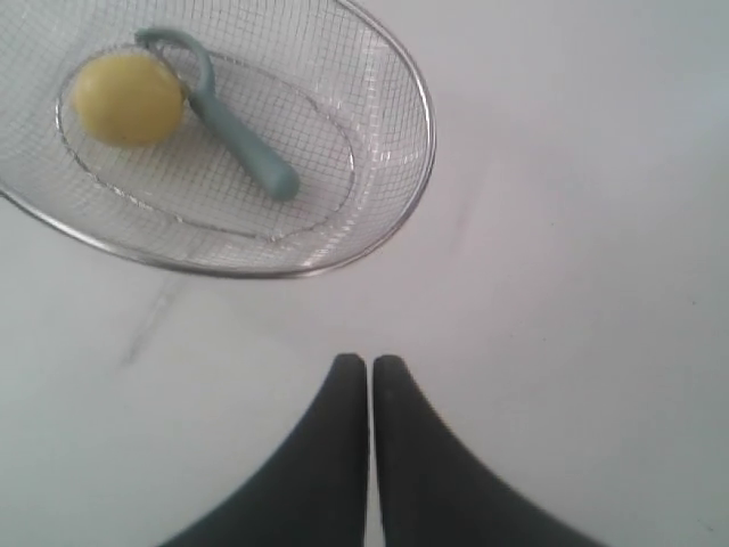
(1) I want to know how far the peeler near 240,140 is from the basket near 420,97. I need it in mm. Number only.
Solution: 126
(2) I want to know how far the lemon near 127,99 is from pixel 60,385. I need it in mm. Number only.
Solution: 179
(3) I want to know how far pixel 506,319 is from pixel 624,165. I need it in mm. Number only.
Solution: 159
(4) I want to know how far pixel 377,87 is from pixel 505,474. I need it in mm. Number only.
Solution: 263
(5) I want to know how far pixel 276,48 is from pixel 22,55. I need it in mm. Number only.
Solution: 172
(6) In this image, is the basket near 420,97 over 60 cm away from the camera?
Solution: No.
